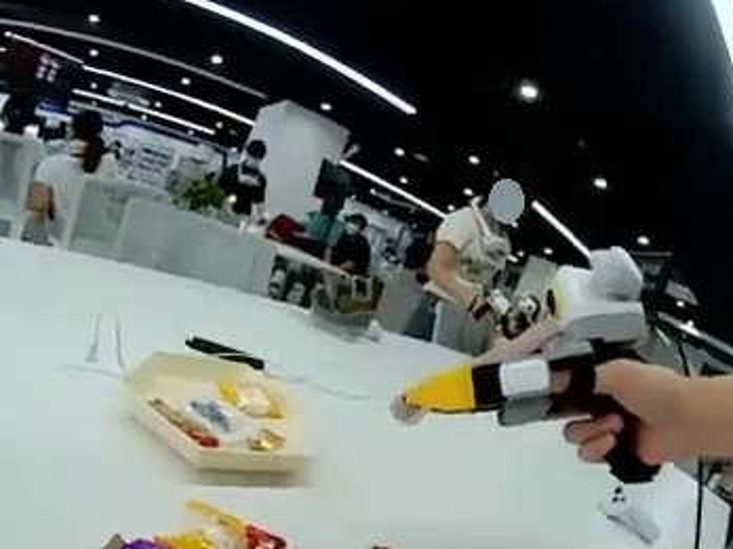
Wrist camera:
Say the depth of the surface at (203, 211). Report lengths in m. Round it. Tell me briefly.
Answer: The depth is 3.14 metres.
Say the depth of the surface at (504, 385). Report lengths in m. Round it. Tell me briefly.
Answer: The depth is 0.28 metres.
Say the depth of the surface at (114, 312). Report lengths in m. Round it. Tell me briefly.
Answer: The depth is 0.61 metres.
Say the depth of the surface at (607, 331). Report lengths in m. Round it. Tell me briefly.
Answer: The depth is 0.28 metres.
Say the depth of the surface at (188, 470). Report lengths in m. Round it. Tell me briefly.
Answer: The depth is 0.32 metres.
